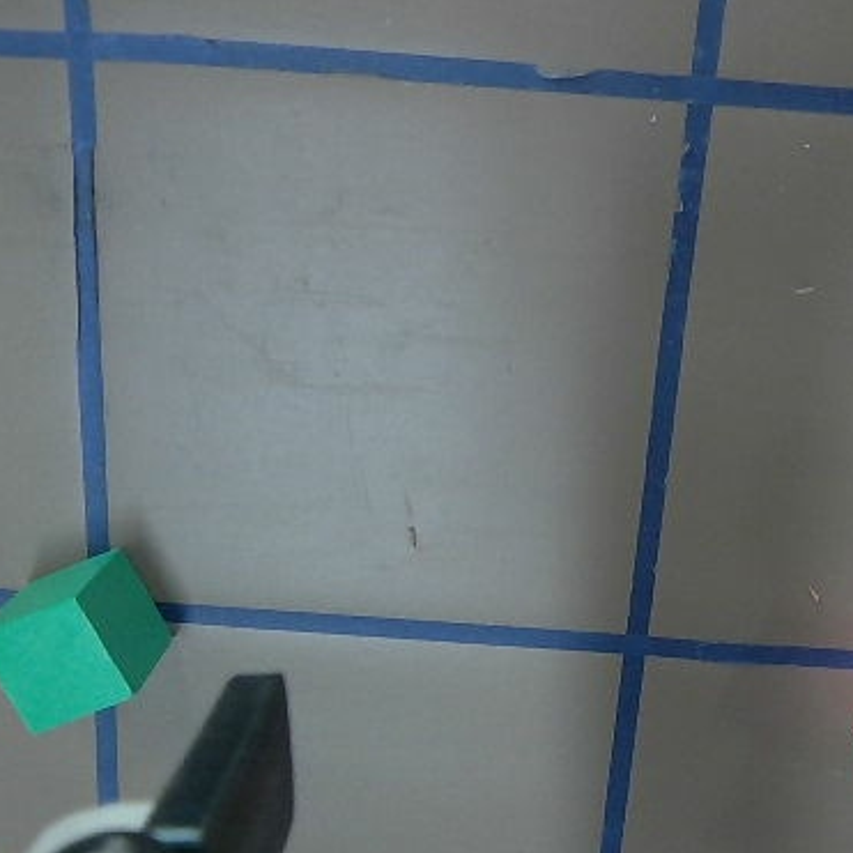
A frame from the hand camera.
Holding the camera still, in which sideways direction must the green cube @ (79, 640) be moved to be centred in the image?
right
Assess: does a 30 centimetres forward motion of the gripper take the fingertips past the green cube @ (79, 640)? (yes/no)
yes
